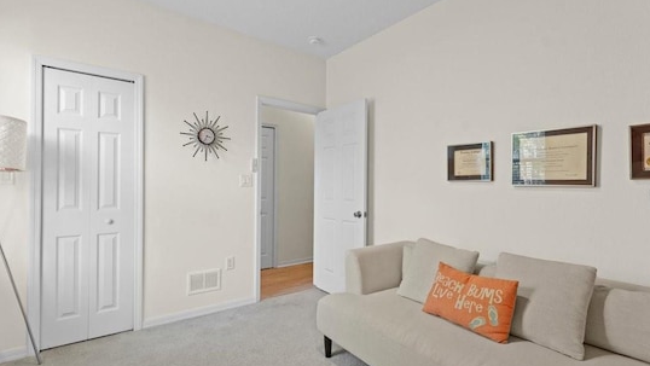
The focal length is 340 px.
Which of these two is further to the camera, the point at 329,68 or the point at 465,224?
the point at 329,68

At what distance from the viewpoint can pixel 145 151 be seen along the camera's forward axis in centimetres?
286

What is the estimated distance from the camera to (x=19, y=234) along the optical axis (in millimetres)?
2329

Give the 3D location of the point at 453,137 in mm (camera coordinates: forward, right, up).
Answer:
(2712, 1030, 365)

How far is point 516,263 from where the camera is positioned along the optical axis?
194 cm

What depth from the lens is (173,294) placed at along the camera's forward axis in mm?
2985

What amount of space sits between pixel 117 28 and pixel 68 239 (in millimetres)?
1715

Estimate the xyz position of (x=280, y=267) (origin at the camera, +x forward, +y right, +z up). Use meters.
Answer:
(5.03, -0.67, -1.28)

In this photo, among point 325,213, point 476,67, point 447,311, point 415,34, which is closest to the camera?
point 447,311

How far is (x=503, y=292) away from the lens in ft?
5.80

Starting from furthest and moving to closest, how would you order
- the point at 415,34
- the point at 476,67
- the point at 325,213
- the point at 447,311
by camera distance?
the point at 325,213, the point at 415,34, the point at 476,67, the point at 447,311

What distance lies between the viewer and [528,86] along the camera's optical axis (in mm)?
2261

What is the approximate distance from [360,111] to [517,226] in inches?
70.0

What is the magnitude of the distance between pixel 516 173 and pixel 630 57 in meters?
0.83

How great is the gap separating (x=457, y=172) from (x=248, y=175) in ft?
6.53

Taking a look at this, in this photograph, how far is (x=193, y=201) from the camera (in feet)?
10.2

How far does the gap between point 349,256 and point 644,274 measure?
1.70m

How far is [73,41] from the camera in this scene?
8.41ft

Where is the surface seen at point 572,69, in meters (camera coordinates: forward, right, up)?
(2.06, 1.49, 0.68)

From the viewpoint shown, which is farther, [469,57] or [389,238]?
[389,238]

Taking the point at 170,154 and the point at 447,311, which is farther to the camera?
the point at 170,154

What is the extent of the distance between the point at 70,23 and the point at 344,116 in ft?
7.92

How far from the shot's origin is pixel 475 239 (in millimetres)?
2522
